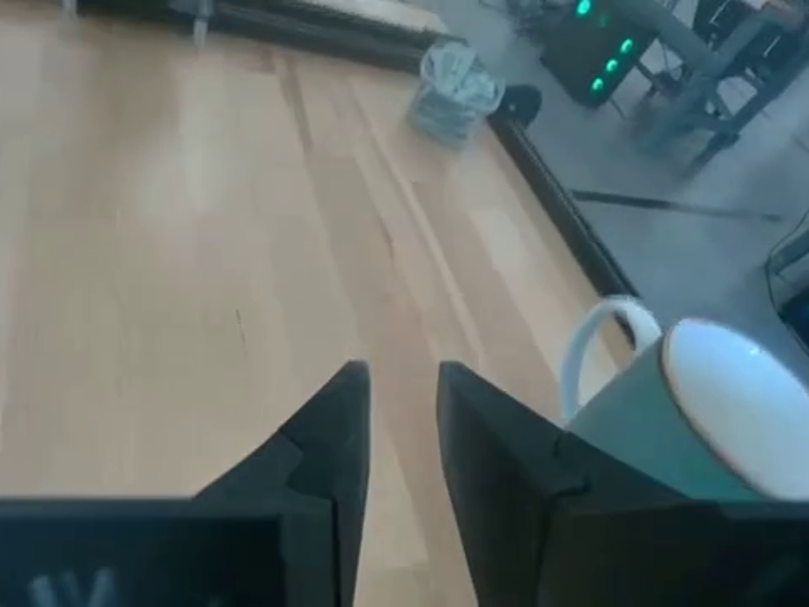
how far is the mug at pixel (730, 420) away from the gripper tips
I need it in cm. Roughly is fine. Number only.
20
